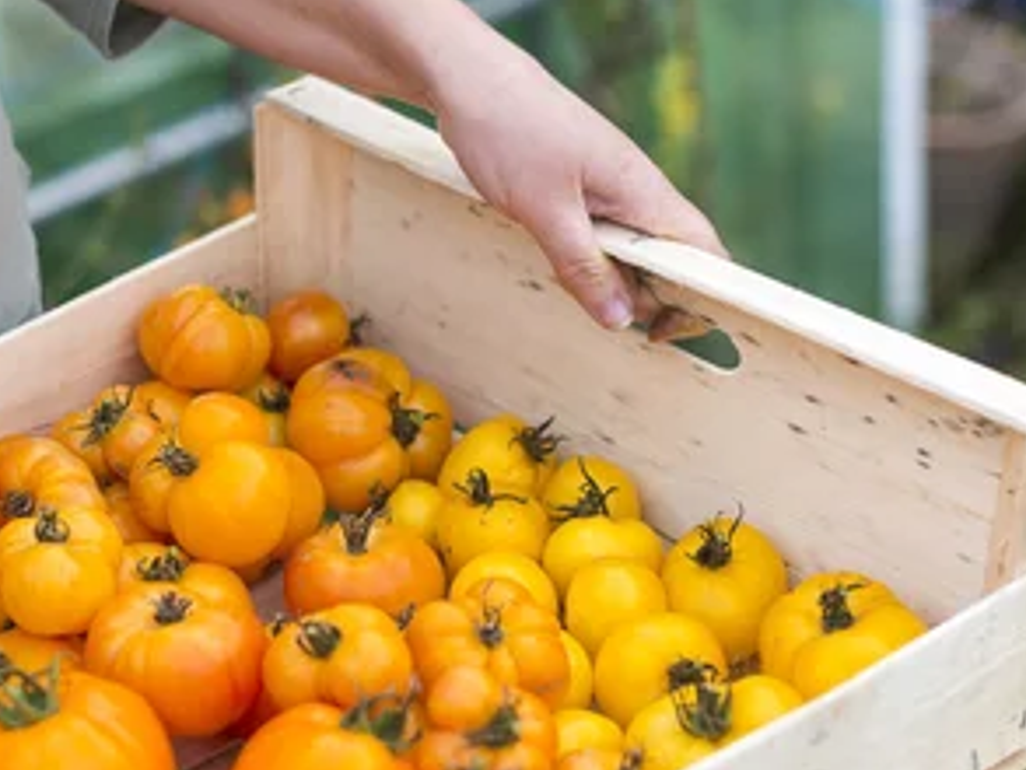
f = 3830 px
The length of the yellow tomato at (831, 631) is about 0.05 m.
